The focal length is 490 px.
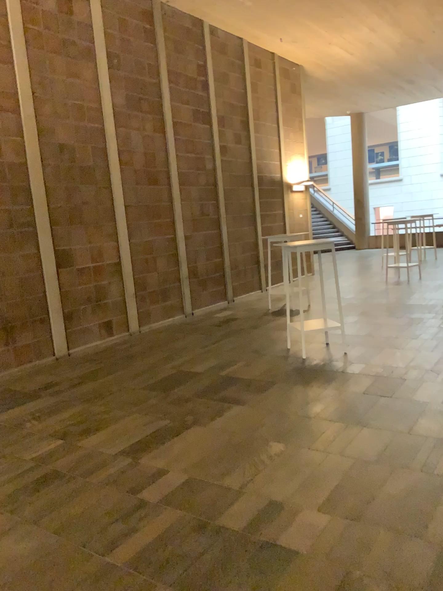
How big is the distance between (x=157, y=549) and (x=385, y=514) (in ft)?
3.58

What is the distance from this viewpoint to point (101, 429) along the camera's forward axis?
368 cm

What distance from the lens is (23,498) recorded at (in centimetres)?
279

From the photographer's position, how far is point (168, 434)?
11.5 feet

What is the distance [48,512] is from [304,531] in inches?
53.2

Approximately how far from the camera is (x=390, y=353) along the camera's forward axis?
191 inches

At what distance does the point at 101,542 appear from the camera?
2342 mm

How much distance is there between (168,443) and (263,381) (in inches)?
53.0

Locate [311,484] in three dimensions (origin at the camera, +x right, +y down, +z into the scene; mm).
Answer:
(484, 1037, 2682)

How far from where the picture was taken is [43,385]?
4.75 metres

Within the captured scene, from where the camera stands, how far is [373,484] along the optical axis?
263 centimetres

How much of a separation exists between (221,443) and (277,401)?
0.80 meters

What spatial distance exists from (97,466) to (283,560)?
1.45 meters

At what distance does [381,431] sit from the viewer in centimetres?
325

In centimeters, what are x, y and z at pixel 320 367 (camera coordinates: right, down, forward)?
(93, 70, 469)

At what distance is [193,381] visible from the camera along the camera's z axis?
461cm

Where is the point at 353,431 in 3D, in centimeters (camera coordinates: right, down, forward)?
(87, 92, 328)
